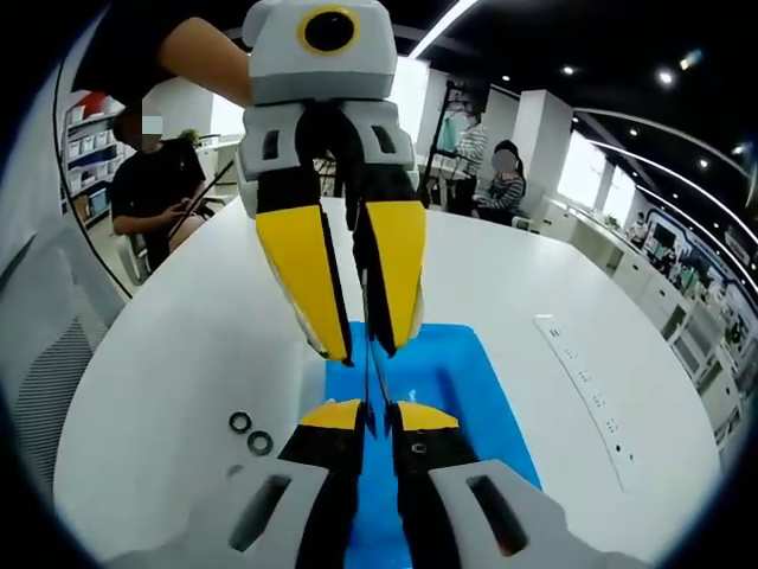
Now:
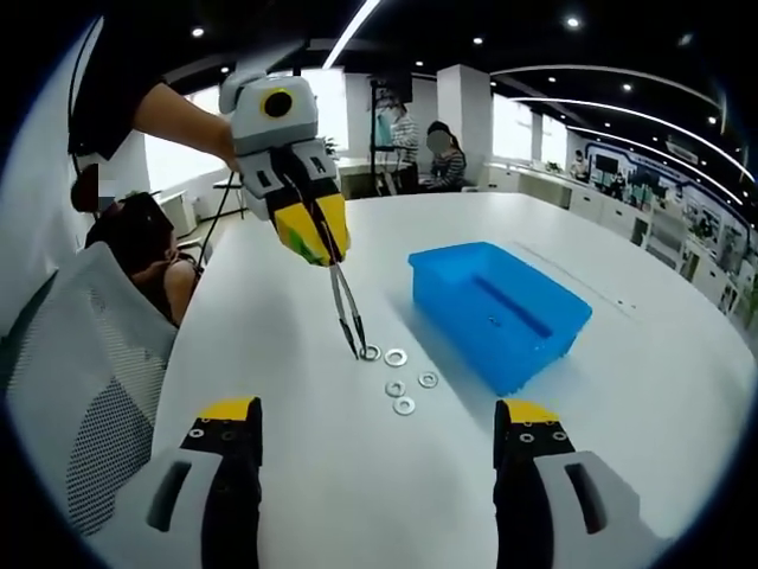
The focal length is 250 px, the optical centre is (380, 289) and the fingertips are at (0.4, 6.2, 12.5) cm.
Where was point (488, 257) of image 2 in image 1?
[467, 350]
